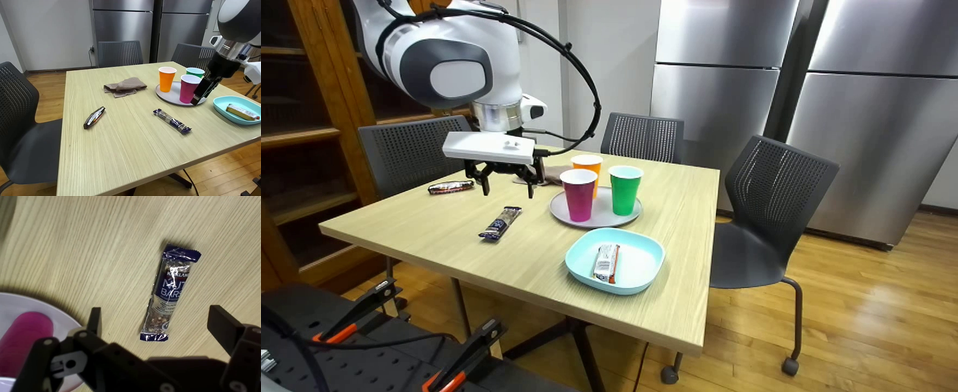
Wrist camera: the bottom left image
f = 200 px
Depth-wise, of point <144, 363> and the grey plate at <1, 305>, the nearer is point <144, 363>.
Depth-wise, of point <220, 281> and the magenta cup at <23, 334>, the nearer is the magenta cup at <23, 334>.
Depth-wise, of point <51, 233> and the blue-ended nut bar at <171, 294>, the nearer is point <51, 233>.
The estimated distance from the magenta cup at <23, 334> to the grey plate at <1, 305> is 7.0 centimetres.
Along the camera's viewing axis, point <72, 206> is 21.6 centimetres out.
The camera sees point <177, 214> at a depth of 23.6 centimetres.
